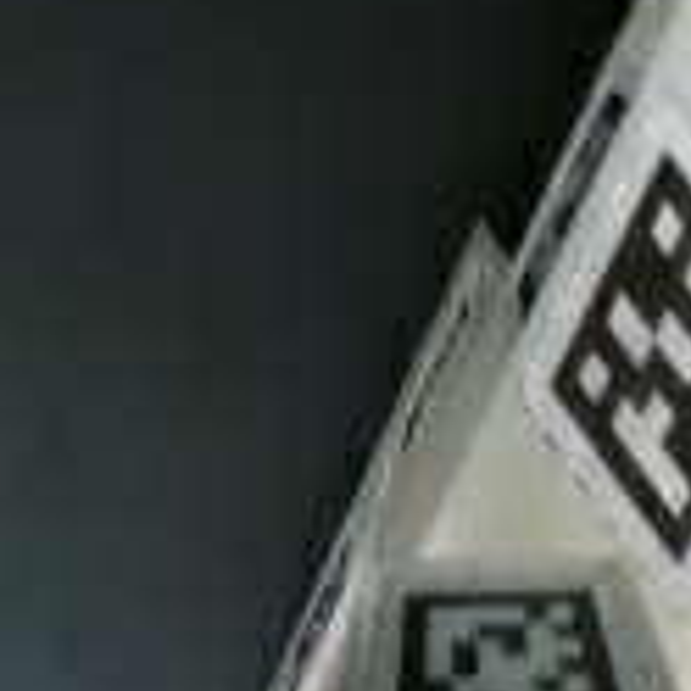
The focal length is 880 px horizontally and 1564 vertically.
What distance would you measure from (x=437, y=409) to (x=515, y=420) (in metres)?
0.043

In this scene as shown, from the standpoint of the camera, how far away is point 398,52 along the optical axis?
0.643 feet

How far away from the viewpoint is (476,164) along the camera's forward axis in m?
0.196

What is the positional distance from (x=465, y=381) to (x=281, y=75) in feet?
0.299

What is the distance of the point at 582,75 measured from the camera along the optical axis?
190 millimetres

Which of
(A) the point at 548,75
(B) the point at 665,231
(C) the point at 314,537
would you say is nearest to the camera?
(B) the point at 665,231

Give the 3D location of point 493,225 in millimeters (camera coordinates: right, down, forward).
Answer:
(33, -15, 197)

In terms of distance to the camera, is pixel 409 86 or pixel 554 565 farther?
pixel 409 86

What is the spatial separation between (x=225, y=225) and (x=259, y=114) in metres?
0.017

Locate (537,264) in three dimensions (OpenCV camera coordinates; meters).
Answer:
(0.024, -0.006, 0.109)

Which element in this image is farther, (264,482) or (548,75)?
(264,482)

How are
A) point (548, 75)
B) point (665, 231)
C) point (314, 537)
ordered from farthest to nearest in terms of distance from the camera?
point (314, 537) > point (548, 75) > point (665, 231)

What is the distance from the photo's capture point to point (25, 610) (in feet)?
0.745

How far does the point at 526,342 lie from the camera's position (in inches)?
3.91

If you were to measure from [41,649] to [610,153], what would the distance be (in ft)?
0.580

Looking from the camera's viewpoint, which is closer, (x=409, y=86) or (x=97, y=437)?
(x=409, y=86)

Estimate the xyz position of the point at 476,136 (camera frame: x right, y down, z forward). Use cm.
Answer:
(2.9, -2.6, 19.5)

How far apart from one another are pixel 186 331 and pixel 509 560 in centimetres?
12.3

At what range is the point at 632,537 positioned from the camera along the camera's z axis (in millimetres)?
99

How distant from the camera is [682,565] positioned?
0.099 m

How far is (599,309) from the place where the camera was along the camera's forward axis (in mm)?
97

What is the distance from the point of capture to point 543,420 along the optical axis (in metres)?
0.100

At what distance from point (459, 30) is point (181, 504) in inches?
3.61
